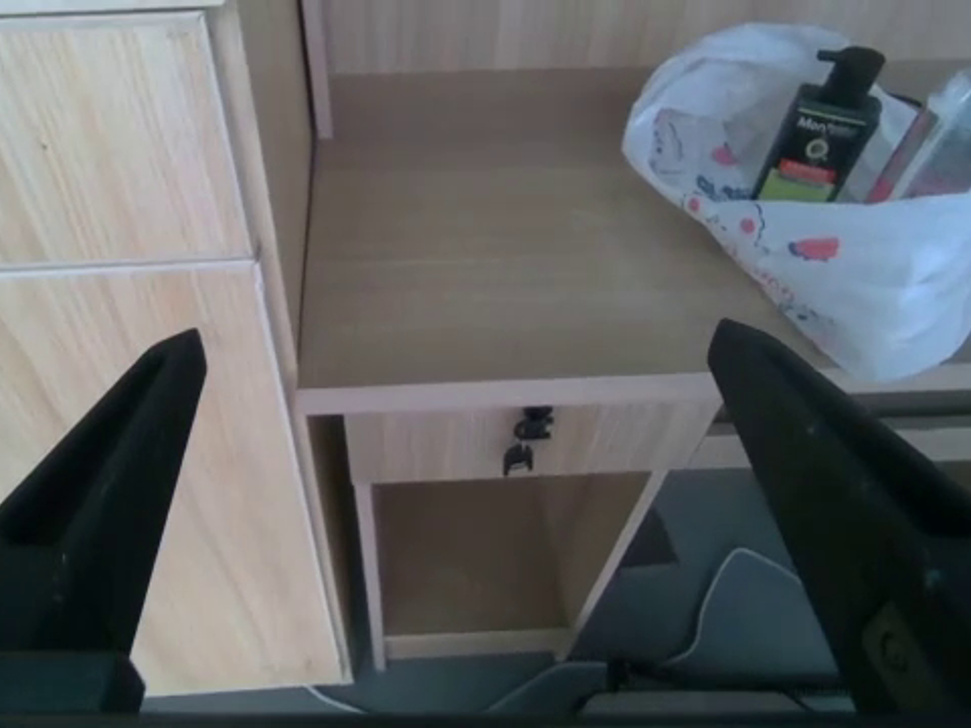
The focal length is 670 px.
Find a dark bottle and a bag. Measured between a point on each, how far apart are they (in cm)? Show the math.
Dark bottle: pixel (830, 122), depth ≈ 52.5 cm
Bag: pixel (862, 269), depth ≈ 42.5 cm
Gap across the image ≈ 14.3 cm
Depth gap = 52.5 − 42.5 = 10.0 cm
Distance = √(gap across the image² + depth gap²) = √(14.3² + 10.0²) = 17.4 cm
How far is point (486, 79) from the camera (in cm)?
74.4
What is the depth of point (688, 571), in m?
1.106
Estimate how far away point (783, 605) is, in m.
1.073
